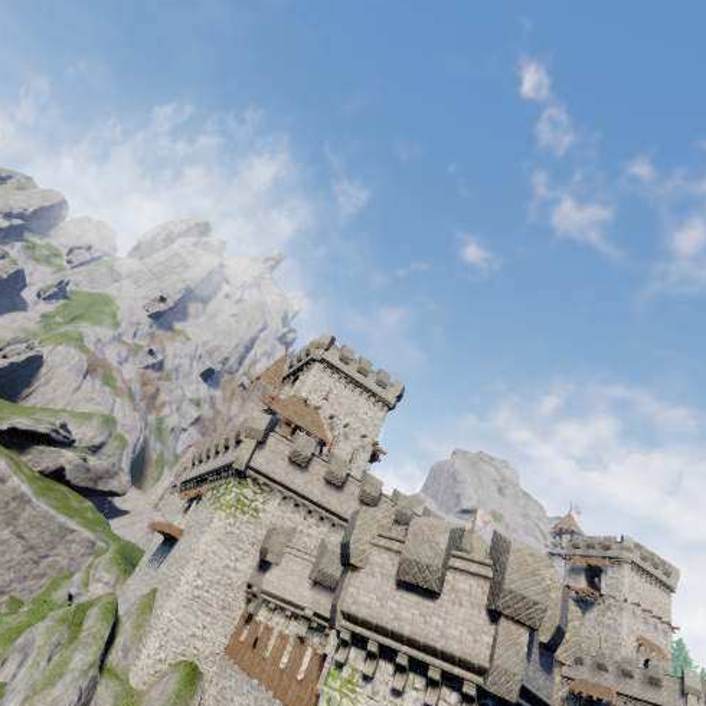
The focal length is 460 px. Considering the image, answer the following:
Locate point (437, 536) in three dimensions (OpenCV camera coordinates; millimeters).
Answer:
(2634, 5696, 14594)

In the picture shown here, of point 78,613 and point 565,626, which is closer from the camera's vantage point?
point 565,626

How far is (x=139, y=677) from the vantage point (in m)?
25.1

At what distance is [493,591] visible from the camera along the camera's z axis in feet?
43.4

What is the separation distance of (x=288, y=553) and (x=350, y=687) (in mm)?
14230

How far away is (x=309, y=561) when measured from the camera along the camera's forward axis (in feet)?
88.5

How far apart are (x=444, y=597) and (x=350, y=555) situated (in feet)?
10.8

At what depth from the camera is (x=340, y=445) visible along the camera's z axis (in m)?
48.1

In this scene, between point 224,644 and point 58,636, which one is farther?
point 224,644

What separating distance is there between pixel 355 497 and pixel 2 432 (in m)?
51.8

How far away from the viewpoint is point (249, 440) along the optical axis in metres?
31.1

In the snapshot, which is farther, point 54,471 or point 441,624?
point 54,471

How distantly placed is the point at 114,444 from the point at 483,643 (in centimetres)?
8273

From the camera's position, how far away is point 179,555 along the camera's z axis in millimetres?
31205

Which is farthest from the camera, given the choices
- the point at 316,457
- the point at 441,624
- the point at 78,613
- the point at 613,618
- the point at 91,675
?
the point at 613,618

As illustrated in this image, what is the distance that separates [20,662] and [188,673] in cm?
778

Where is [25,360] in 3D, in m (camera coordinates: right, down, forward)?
(-55.73, 1.38, 80.29)

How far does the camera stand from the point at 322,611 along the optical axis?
26.0 meters

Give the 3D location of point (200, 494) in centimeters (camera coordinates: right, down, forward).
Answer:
(-1173, 1102, 3685)

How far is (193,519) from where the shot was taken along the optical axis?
33.9 m

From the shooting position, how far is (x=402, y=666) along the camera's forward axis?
1353 cm

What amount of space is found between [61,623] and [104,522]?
41009 mm

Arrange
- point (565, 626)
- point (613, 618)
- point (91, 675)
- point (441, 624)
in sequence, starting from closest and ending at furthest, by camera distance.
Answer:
point (441, 624) < point (565, 626) < point (91, 675) < point (613, 618)
